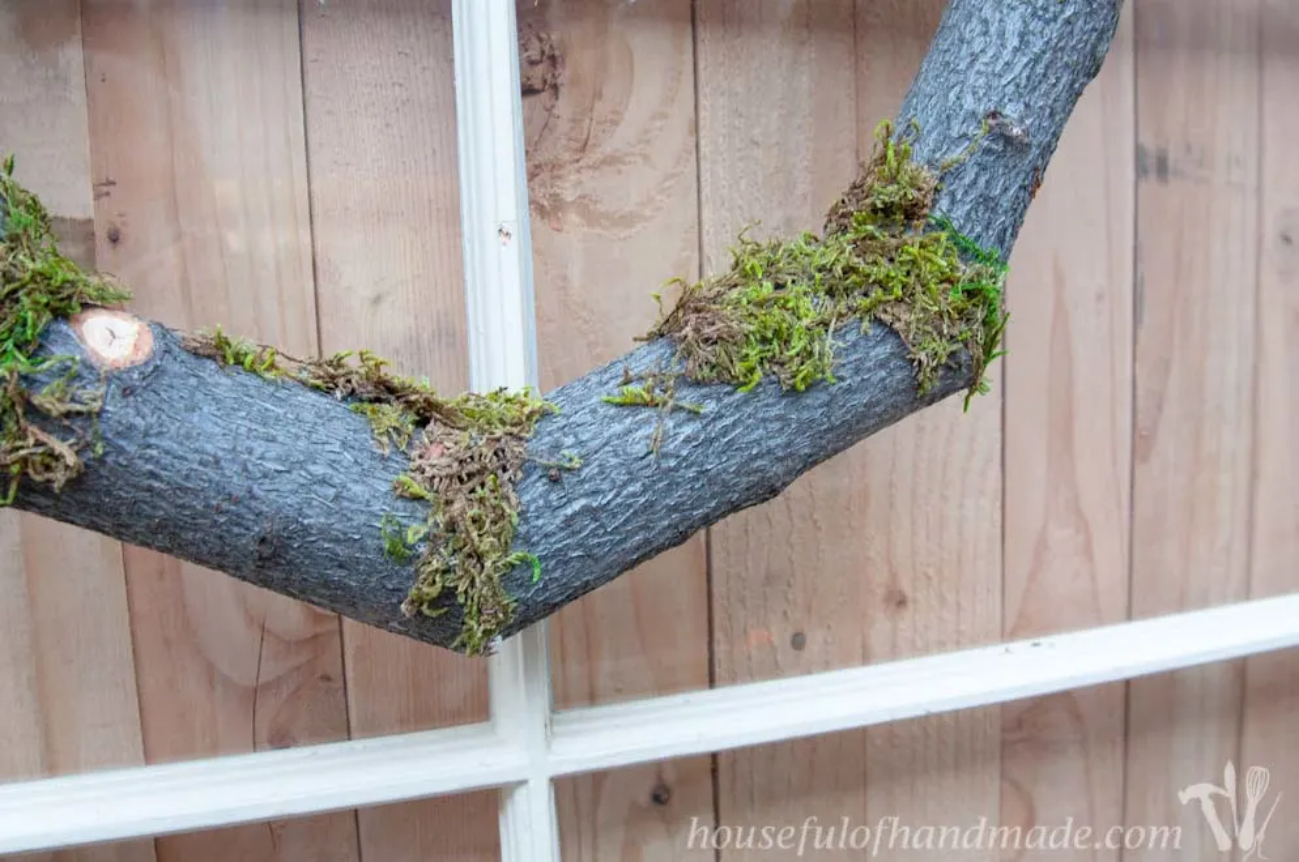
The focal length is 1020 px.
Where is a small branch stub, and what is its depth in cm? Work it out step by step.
Position in the image: (113, 337)
Opposite edges: (69, 321), (152, 353)
Size in the image = sqrt((152 - 69)**2 + (353 - 321)**2) = 89 px
Actual size ~ 2.8 cm
Distance = focal length * actual size / size in the image = 1020 * 2.8 / 89 = 32.1 cm
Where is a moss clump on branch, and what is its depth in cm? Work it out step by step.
Position in the image: (846, 287)
Opposite edges: (614, 401), (991, 252)
Size in the image = sqrt((991 - 614)**2 + (401 - 252)**2) = 405 px
Actual size ~ 15.2 cm
Distance = focal length * actual size / size in the image = 1020 * 15.2 / 405 = 38.3 cm
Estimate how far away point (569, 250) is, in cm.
48.8
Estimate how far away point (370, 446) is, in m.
0.349
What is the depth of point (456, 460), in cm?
35.5
